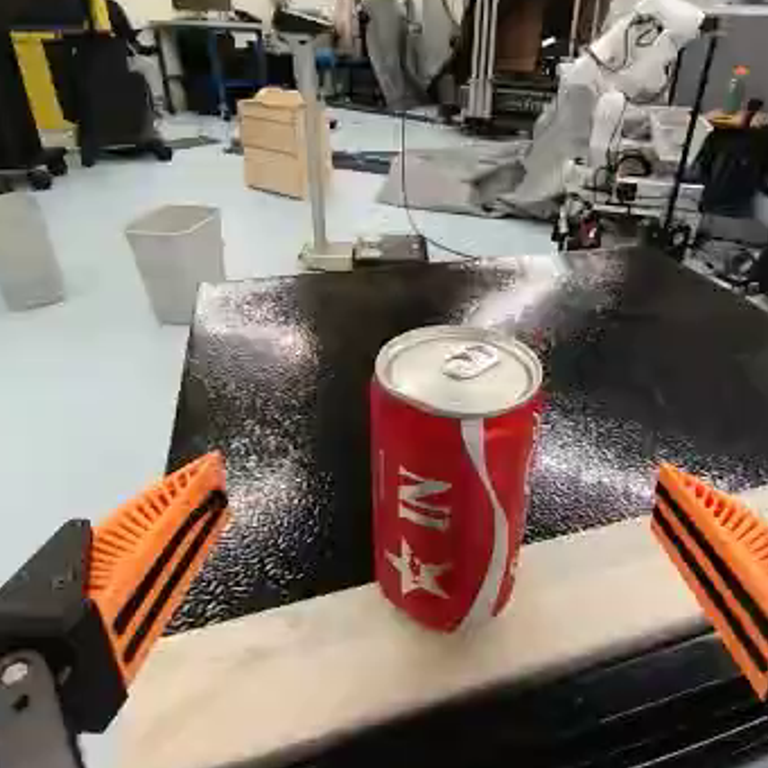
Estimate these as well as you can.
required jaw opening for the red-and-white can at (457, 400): 5.1 cm
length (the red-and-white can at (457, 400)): 11.3 cm
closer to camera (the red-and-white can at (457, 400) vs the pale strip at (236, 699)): the red-and-white can
